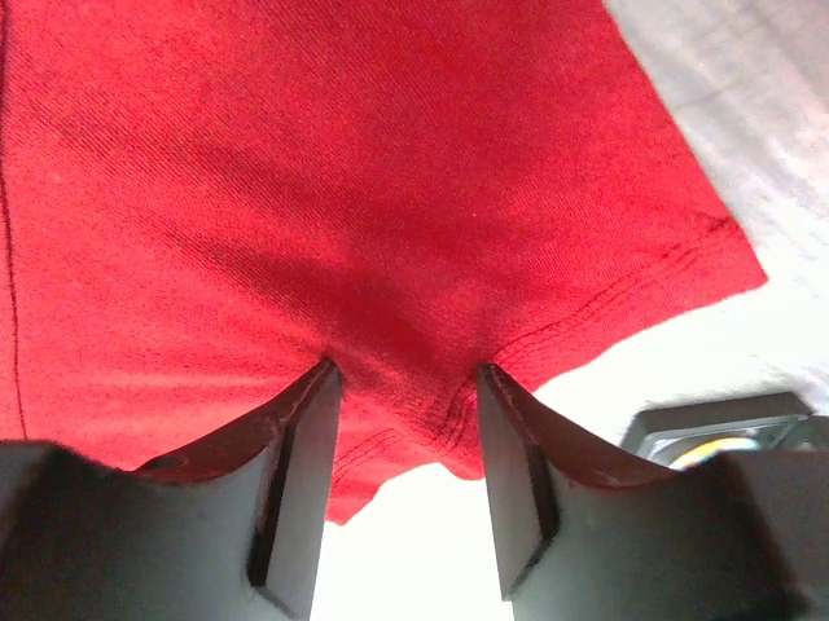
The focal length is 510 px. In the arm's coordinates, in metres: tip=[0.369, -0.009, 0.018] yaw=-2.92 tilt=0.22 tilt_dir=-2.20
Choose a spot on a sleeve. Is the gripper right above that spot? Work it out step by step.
Sleeve: at (324, 168)
Where the gripper would land: (406, 371)
Error right in the image ≈ -0.016 m
Error up in the image ≈ 0.065 m
Image right, in the arm's axes = (cos(yaw), sin(yaw)) = (cos(-2.92), sin(-2.92)) = (-0.976, -0.220)
Image up, in the arm's axes = (-sin(yaw), cos(yaw)) = (0.220, -0.976)
Move = error right · image right + error up · image up = -0.016 · (-0.976, -0.220) + 0.065 · (0.220, -0.976) = (0.030, -0.060) m
Target = tip + move = (0.369, -0.009) + (0.030, -0.060) = (0.399, -0.069) m
Length of the move = √(0.030² + (-0.060)²) = 0.067 m
Lined up (within 0.02 m)? 0.067 ≥ 0.02, so no
